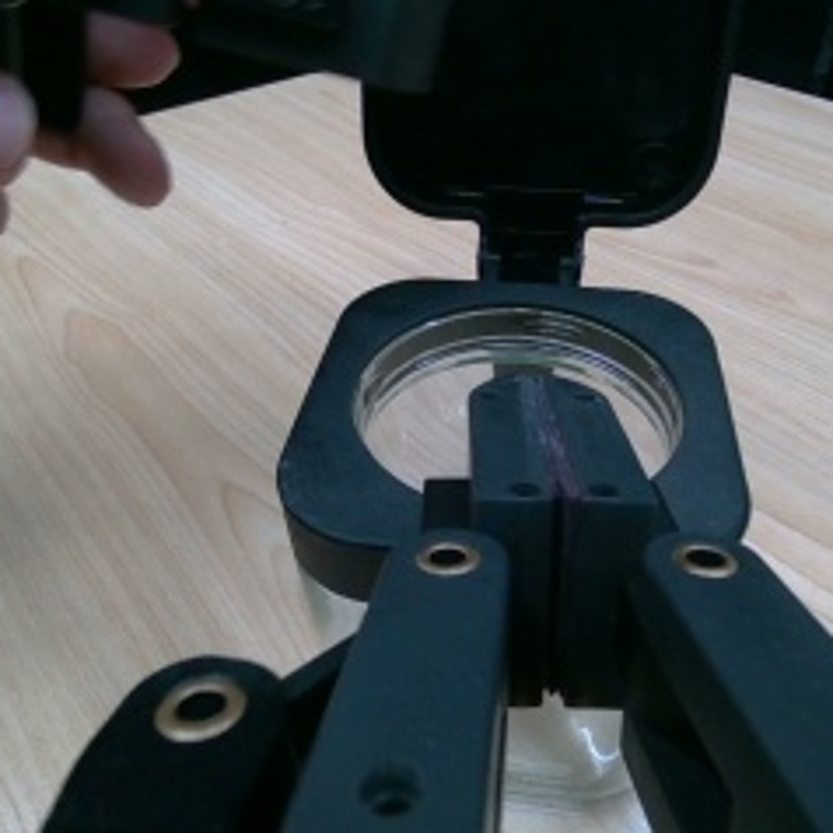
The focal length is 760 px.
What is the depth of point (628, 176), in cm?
15.8
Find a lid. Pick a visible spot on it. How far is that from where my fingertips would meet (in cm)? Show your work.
Where the fingertips would meet: pixel (528, 457), depth ≈ 11.2 cm
Lid: pixel (558, 138), depth ≈ 15.4 cm
Forward = object depth - fingertip depth = 15.4 - 11.2 = 4.2 cm
Right of the fingertips ≈ 1.0 cm
Down from the fingertips ≈ -6.2 cm
Straight-line distance = √(forward² + right² + down²) = √(4.2² + 1.0² + (-6.2)²) = 7.6 cm
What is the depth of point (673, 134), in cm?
15.4
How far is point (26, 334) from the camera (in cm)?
29.1
